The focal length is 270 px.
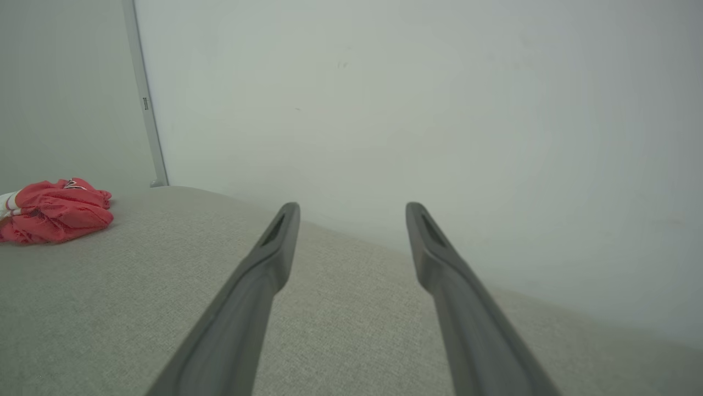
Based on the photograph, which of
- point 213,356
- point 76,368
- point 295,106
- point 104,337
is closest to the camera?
point 213,356

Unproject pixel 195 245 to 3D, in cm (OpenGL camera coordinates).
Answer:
(-20.2, -6.6, -34.7)

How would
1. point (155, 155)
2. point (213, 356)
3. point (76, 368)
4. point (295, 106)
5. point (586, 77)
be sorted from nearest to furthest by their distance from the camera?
point (213, 356) → point (76, 368) → point (586, 77) → point (295, 106) → point (155, 155)

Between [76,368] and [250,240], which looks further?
[250,240]

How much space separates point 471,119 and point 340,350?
1.293 feet

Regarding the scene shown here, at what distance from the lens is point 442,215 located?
508 mm

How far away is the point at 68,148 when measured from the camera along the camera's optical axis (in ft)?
2.32

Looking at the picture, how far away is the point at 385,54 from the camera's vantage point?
47.2cm

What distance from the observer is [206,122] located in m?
0.77

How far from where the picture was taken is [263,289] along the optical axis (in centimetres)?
7.5

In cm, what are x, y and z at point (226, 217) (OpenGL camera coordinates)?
(-20.4, -3.7, -43.9)

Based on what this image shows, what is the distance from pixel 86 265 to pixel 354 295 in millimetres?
307

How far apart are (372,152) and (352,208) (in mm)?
139

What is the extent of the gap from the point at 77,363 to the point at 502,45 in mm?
589

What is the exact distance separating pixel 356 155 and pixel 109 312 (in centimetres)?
44.4

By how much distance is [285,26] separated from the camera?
551 millimetres

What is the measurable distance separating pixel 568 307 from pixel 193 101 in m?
1.00

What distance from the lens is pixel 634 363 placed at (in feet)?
0.71

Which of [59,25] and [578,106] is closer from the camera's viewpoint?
[578,106]

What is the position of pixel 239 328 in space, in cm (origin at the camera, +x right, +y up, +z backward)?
(-2.6, -3.2, -6.4)

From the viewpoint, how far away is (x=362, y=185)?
22.58 inches

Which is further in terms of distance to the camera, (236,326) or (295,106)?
(295,106)

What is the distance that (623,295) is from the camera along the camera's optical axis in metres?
0.40
